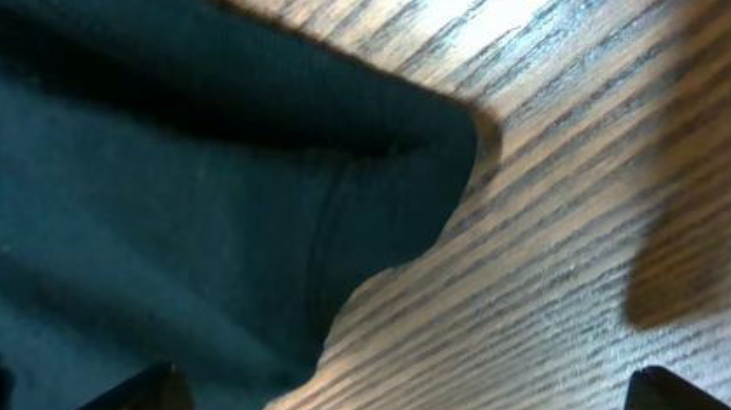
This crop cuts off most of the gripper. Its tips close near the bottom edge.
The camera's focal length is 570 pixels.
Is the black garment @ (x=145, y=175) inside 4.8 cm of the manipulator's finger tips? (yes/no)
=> No.
